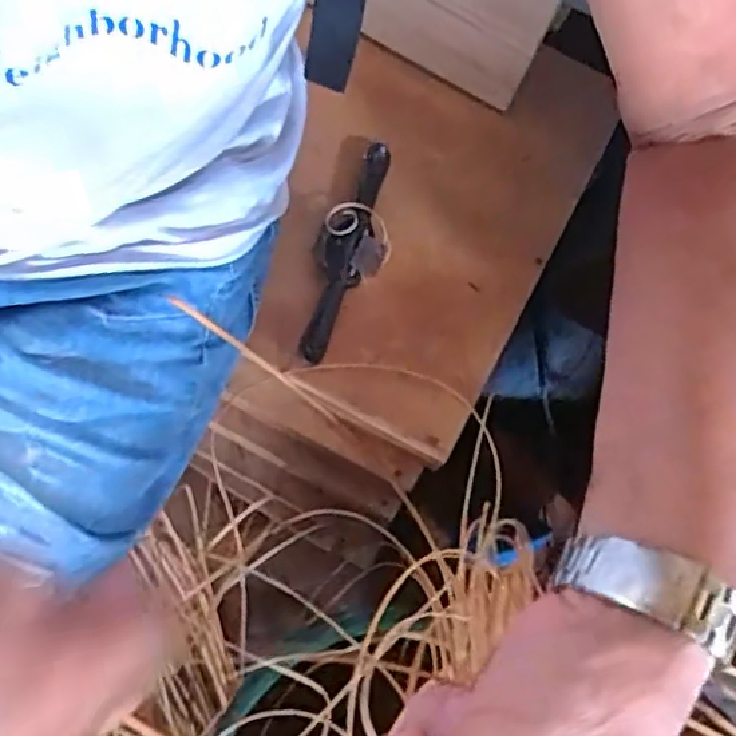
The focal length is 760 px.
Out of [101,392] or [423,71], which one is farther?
[423,71]

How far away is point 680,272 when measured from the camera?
31.5 cm

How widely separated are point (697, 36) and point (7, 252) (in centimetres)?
40.4

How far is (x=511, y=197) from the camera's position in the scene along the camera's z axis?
0.66 metres

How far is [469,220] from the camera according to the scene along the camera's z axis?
0.66m

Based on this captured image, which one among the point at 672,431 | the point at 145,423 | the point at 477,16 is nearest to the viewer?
the point at 672,431

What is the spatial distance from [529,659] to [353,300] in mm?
405

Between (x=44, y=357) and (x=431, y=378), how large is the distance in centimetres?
28.8

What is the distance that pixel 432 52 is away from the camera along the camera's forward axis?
0.66 metres

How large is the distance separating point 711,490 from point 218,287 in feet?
1.16

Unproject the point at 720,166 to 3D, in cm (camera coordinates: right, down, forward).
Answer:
(14.8, -8.4, 31.8)

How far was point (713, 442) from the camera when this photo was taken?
27.4 cm

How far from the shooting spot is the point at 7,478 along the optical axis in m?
0.49

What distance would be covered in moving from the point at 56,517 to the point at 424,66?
47.6 centimetres

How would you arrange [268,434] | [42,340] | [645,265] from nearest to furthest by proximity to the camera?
1. [645,265]
2. [42,340]
3. [268,434]

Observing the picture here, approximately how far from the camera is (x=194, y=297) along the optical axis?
0.51 m

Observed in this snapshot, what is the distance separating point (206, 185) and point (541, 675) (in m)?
0.36

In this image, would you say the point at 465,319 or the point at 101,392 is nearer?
the point at 101,392

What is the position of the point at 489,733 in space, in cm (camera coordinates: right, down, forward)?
(3.8, 11.4, 23.7)

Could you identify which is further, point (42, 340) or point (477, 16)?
point (477, 16)

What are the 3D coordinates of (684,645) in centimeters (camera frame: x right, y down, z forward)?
(10.1, 8.9, 24.3)

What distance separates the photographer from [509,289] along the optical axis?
0.65 meters

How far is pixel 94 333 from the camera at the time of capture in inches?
19.16
